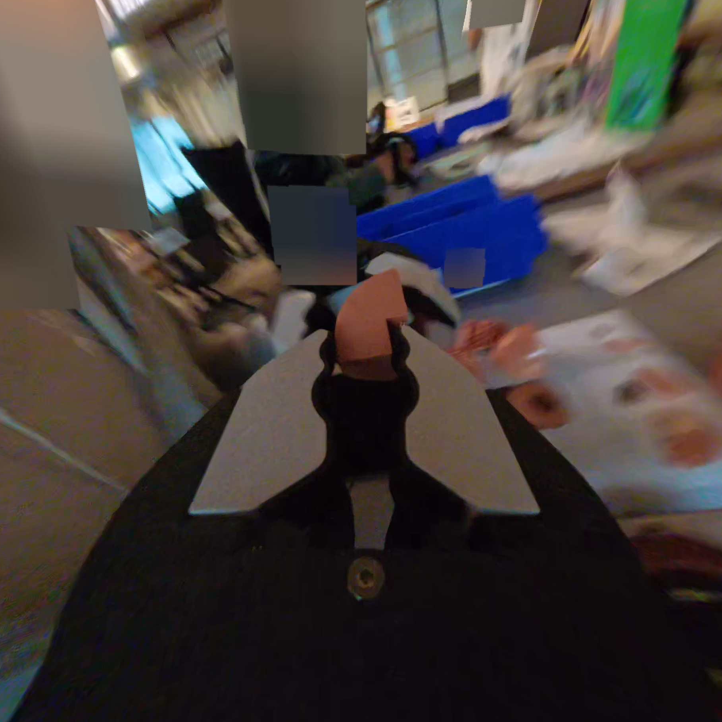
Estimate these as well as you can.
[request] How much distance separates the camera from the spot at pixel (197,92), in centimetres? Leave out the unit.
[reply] 408.5
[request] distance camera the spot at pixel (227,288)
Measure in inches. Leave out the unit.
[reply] 126.6
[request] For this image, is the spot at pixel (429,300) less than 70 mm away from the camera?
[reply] no
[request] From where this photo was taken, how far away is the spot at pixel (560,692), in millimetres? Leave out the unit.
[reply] 39
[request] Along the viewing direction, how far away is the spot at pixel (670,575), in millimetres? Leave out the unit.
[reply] 141
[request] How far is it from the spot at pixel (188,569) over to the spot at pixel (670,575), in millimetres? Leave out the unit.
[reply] 198
